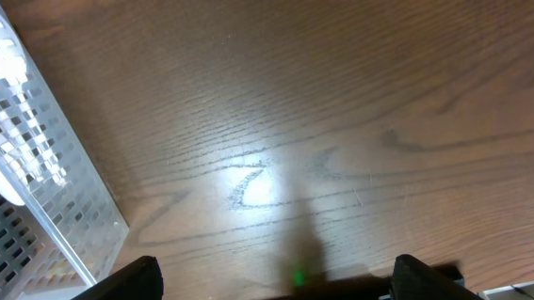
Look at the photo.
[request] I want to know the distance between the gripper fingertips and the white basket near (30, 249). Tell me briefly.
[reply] Approximately 0.378m.
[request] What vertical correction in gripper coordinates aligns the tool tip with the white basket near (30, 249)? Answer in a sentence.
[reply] The gripper should go 0.159m down.
